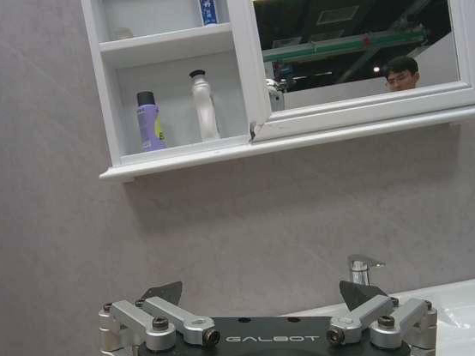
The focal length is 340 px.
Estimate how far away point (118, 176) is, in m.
0.639
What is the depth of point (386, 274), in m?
0.781
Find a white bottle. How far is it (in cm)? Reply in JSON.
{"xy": [201, 87], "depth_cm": 66.7}
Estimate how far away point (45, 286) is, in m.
0.762
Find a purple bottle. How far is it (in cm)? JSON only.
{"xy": [148, 111], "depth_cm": 66.1}
